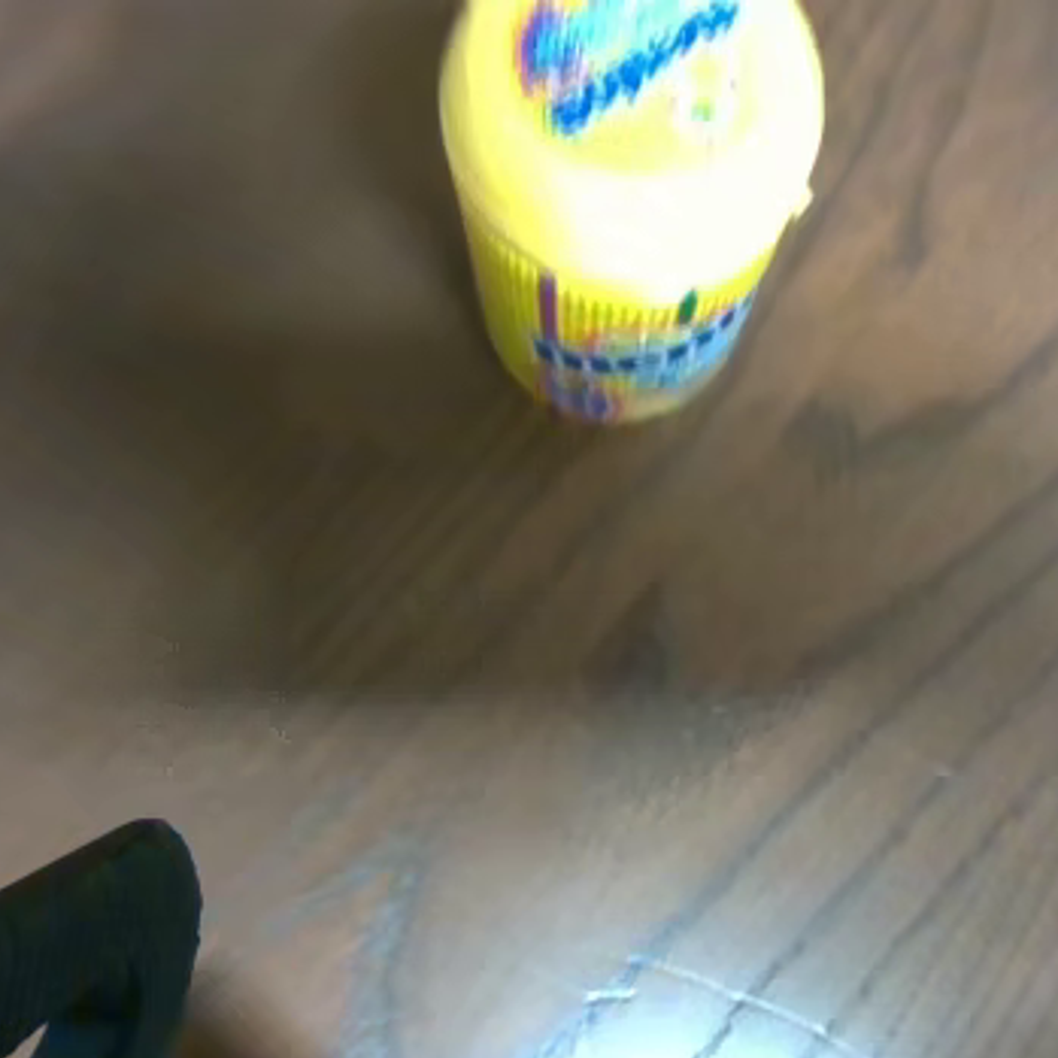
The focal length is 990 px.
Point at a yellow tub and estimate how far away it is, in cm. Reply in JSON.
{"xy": [629, 104], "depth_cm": 13.6}
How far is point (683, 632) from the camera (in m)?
0.22
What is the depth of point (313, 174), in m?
0.23
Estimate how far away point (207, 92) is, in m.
0.23
